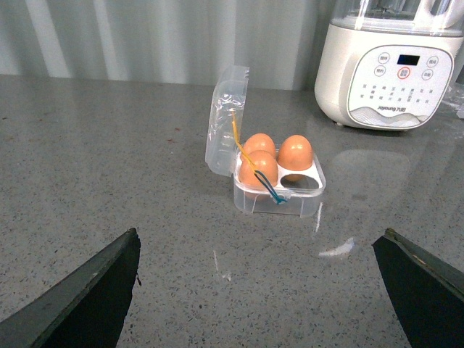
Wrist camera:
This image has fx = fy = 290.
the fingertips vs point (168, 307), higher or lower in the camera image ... higher
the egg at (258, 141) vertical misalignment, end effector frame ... down 0.06 m
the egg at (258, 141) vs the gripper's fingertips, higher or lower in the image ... higher
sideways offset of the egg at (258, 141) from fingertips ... right 0.02 m
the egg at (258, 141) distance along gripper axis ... 0.23 m
